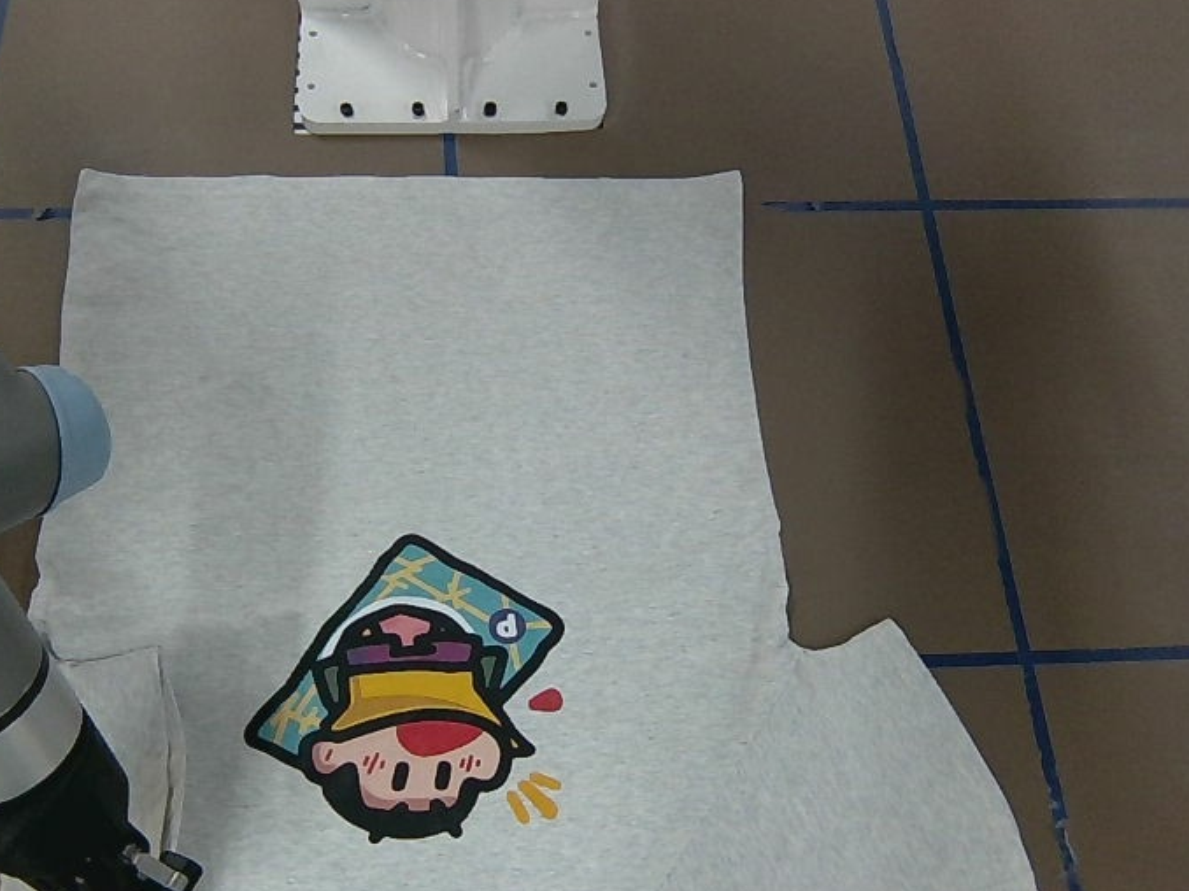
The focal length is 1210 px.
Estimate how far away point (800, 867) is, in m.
0.784
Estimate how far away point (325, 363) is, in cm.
92.5
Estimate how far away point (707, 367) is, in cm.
94.3
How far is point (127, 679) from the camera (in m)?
0.815
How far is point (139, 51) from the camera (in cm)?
105.8
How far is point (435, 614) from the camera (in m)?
0.844
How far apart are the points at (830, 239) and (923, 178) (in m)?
0.106
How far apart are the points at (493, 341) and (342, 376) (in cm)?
12.0
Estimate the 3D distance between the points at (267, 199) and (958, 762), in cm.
68.0
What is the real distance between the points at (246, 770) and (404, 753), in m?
0.103
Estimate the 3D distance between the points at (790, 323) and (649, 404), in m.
0.141
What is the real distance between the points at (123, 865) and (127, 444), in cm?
38.2
